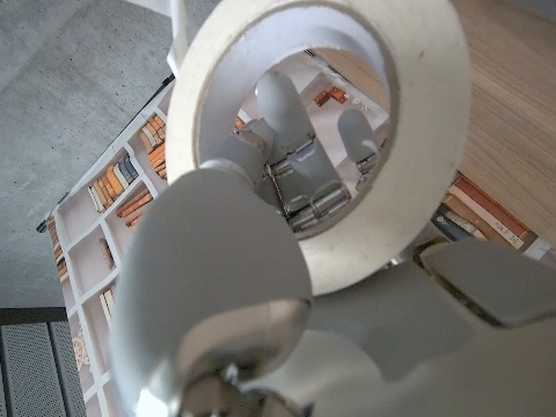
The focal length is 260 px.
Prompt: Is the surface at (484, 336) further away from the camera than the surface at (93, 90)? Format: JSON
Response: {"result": false}

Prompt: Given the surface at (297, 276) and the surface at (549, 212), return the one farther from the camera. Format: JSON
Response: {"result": "surface at (549, 212)"}

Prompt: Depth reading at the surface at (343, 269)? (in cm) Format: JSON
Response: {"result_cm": 7.8}

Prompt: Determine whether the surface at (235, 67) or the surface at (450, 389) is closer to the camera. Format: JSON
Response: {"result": "surface at (450, 389)"}

